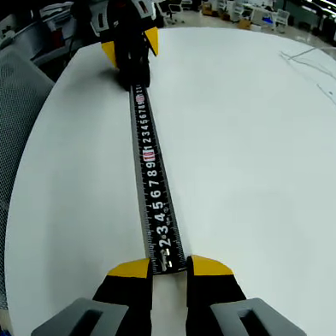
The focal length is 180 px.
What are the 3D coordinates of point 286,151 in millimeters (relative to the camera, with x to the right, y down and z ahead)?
(136, -19, 175)

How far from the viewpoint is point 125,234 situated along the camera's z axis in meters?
0.138

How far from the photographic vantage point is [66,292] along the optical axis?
4.26 inches

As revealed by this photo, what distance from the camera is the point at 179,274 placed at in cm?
11.8

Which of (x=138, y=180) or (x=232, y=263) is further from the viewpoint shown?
(x=138, y=180)

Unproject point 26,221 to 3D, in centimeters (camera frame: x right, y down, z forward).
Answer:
(-15.0, 5.7, 14.2)

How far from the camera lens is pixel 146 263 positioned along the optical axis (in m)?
0.092

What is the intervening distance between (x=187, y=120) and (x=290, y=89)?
0.219 meters

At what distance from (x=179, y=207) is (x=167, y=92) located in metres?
0.163

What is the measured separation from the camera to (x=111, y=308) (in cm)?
4.9

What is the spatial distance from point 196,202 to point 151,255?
6.0 centimetres

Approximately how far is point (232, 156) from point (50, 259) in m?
0.203

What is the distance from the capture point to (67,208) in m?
0.151

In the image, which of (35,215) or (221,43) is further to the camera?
(221,43)

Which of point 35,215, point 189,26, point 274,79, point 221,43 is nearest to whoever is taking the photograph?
point 35,215

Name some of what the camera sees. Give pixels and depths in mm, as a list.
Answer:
- blade [151, 165]: 163 mm

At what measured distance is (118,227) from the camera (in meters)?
0.141

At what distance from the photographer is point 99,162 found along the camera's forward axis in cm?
17.7
